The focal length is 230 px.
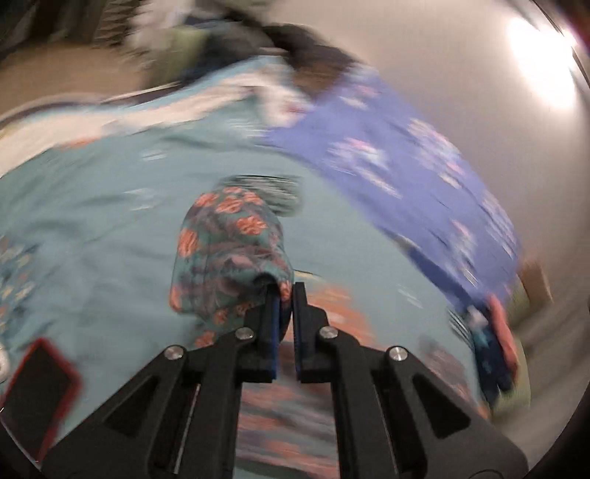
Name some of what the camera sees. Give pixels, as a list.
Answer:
- red-edged phone [33, 391]

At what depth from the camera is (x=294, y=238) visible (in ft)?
1.237

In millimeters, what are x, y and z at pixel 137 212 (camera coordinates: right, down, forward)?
(-228, -31, 296)

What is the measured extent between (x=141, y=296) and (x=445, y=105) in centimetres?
145.3

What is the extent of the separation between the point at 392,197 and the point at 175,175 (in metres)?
0.684

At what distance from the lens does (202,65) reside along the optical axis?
63.0 centimetres

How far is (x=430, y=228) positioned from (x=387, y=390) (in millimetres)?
861

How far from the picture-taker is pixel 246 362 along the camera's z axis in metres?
0.066

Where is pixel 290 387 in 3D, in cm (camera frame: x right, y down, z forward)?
(0.4, 14.4, 17.7)

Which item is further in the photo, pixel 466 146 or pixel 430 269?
pixel 466 146

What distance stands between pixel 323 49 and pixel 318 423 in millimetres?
1317

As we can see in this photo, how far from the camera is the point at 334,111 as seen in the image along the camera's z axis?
35.25 inches

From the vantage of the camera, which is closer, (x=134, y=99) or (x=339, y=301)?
(x=339, y=301)

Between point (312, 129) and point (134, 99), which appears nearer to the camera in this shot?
point (134, 99)

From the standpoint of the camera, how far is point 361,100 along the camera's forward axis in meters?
0.912

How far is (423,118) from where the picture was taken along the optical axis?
0.926 meters

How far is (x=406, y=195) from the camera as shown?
0.781m

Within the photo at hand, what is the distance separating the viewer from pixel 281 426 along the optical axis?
14.4cm
